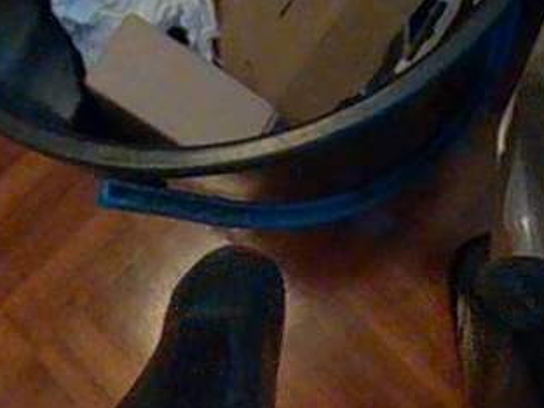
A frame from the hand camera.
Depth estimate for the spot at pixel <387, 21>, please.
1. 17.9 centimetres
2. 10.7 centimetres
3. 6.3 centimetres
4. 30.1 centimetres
4

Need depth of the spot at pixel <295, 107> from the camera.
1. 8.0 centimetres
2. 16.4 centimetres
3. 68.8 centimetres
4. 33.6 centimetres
4

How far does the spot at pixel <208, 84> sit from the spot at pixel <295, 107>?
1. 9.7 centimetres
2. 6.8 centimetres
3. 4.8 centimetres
3

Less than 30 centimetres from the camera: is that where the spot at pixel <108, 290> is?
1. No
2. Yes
1

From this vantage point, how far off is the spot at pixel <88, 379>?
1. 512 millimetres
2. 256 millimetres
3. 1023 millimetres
1

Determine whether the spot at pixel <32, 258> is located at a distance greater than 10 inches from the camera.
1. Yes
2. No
1

